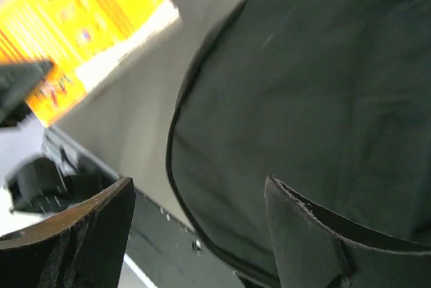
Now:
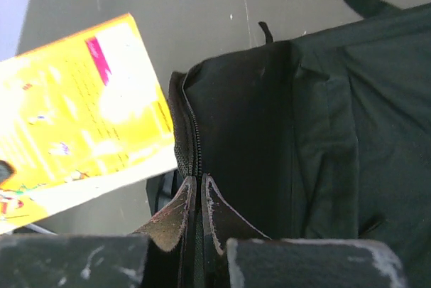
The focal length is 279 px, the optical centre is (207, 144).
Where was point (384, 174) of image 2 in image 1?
out of view
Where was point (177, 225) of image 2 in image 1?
on the gripper
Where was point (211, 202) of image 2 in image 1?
on the gripper
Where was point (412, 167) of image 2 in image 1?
out of view
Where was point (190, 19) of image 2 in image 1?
out of view
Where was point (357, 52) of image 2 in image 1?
out of view
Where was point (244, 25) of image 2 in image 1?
out of view
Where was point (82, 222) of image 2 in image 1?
[127, 159]
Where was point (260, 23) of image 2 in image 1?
out of view
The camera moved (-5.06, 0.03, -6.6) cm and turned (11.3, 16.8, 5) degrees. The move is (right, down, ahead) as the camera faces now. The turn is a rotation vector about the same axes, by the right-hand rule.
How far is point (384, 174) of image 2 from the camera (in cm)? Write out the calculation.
Match in image 1: out of view, so can't triangulate
Depth ≈ 30.6 cm
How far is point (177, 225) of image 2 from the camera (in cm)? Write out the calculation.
Match in image 1: it moves with the camera, so can't triangulate
Depth ≈ 8.4 cm
